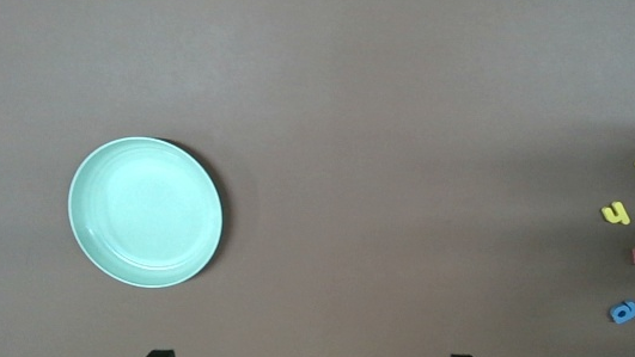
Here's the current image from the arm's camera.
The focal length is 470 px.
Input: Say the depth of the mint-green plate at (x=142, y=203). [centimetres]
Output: 61.2
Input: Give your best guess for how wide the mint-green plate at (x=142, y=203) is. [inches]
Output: 7.8
